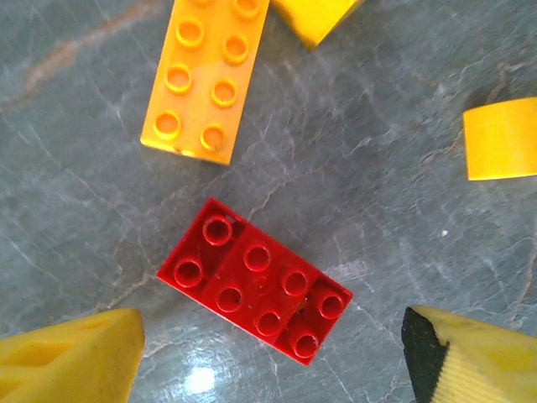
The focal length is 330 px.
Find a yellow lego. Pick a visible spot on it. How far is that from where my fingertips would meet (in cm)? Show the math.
Where the fingertips would meet: at (268, 324), depth: about 9.4 cm
Yellow lego: at (211, 42), depth: about 11.4 cm
Forward = object depth - fingertip depth = 11.4 - 9.4 = 2.0 cm
Right of the fingertips: about -1.9 cm
Down from the fingertips: about -9.0 cm
Straight-line distance = sqrt(forward^2 + right^2 + down^2) = sqrt(2.0^2 + (-1.9)^2 + (-9.0)^2) = 9.4 cm
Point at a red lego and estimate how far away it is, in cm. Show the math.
Pixel: (226, 264)
Edge pixels: (183, 236), (328, 333)
Size in pixels = sqrt((328 - 183)^2 + (333 - 236)^2) = 174 px
Physical size: about 6.0 cm
Depth = focal length * physical size / size in pixels = 330 * 6.0 / 174 = 11.4 cm
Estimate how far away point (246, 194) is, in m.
0.129
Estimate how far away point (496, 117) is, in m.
0.137
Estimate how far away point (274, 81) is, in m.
0.130
